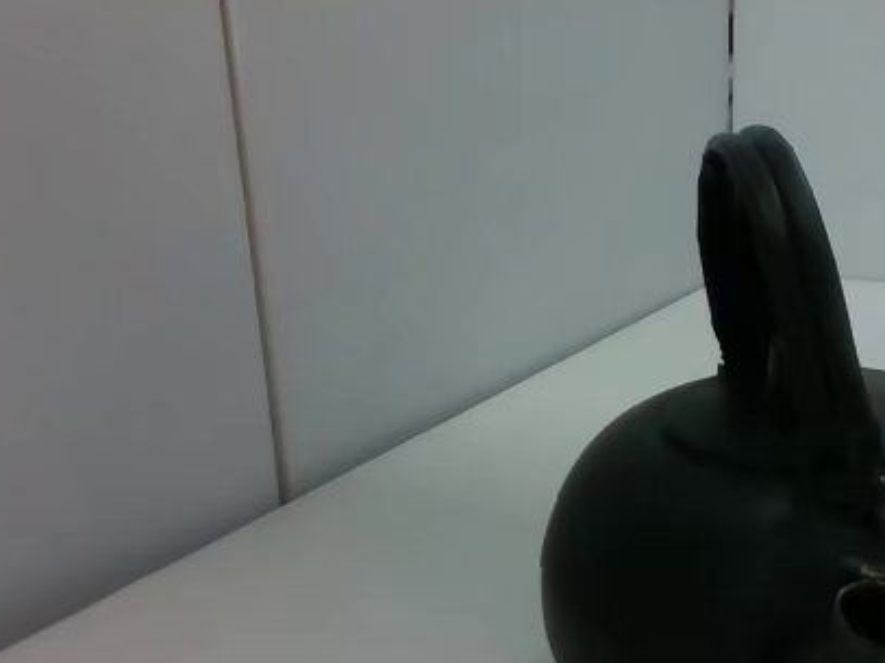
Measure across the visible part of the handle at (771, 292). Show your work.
Actual size ≈ 7.8 cm
Edges: (730, 134), (820, 477)
Size in the image = √((820 − 730)² + (477 − 134)²) = 355 px
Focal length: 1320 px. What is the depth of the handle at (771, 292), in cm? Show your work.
Depth = focal length × actual size ÷ size in the image = 1320 × 7.8 ÷ 355 = 29.0 cm
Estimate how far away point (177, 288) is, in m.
0.46
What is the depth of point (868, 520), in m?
0.27
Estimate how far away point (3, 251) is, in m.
0.40
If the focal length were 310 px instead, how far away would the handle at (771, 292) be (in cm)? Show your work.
Depth = focal length × actual size ÷ size in the image = 310 × 7.8 ÷ 355 = 6.8 cm
